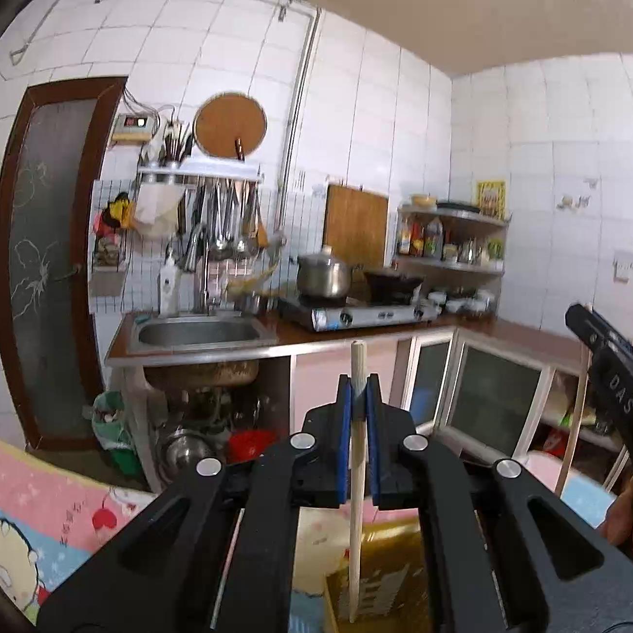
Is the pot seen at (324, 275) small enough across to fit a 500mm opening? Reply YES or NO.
YES
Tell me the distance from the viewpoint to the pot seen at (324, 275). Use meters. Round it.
1.22m
